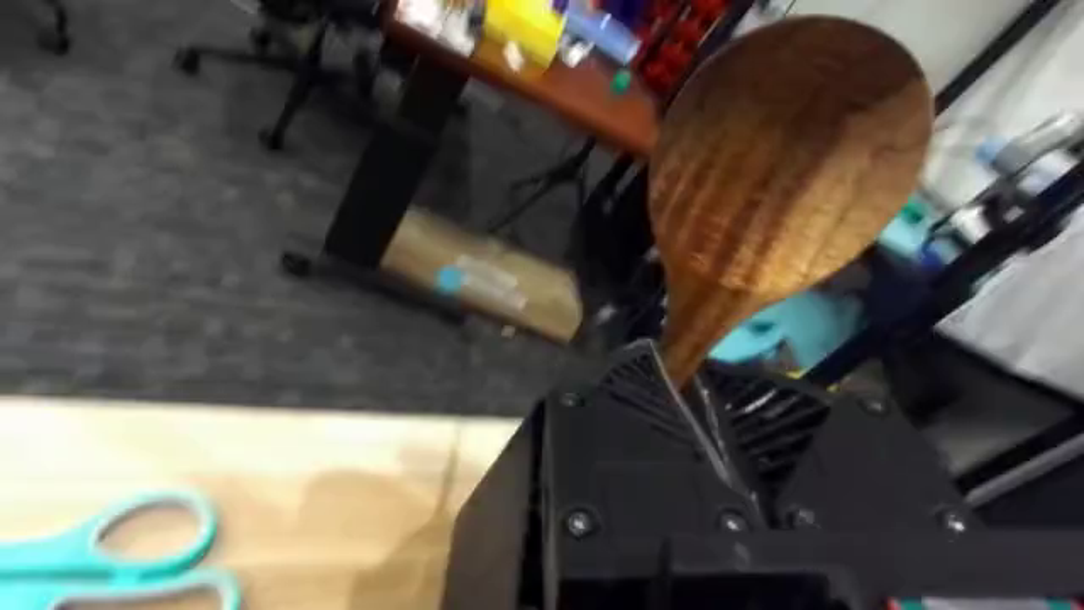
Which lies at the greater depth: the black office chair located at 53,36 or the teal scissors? Farther: the black office chair
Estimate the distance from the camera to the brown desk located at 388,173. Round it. The camera is 143 cm from the brown desk located at 388,173.
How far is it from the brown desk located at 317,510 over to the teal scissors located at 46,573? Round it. It comes to 11 cm.
